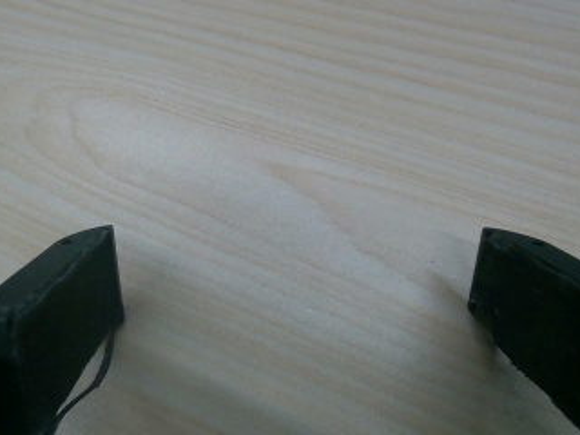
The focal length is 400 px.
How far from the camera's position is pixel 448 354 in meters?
0.098

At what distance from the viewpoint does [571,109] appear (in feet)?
0.454

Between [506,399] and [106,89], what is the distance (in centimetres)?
14.6

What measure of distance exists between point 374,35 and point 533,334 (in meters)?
0.119

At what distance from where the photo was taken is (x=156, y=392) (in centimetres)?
8.8

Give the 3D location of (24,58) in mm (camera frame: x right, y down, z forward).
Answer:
(-97, -58, 135)

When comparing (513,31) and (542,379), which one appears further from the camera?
(513,31)

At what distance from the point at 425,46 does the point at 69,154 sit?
130mm

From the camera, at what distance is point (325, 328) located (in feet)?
0.322

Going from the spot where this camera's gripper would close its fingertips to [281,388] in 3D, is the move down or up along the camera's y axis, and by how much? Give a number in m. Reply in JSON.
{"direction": "down", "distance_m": 0.033}

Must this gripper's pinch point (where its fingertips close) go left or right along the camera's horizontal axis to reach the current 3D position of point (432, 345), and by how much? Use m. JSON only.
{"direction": "right", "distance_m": 0.034}

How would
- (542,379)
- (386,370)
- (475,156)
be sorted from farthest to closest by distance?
(475,156) > (386,370) > (542,379)

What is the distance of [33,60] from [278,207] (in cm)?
10.7

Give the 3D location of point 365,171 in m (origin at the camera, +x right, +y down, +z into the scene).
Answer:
(0.022, -0.014, 0.121)

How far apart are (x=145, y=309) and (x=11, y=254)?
41 millimetres

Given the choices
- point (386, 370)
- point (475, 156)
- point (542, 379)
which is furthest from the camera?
point (475, 156)

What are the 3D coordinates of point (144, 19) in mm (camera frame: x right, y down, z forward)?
(-57, -77, 149)

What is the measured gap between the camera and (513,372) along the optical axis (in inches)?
3.82

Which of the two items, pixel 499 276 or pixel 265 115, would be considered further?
pixel 265 115

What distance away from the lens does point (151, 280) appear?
101 mm

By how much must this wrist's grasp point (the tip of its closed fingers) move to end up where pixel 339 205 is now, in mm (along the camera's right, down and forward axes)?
(14, -10, 2)

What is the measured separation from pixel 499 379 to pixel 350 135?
0.078 m

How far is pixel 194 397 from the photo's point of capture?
0.089 meters

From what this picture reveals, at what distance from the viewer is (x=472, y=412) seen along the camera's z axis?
92 millimetres

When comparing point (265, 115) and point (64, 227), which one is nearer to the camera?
point (64, 227)

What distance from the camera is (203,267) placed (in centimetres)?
10.3

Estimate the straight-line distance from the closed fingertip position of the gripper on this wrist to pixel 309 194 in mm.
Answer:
14
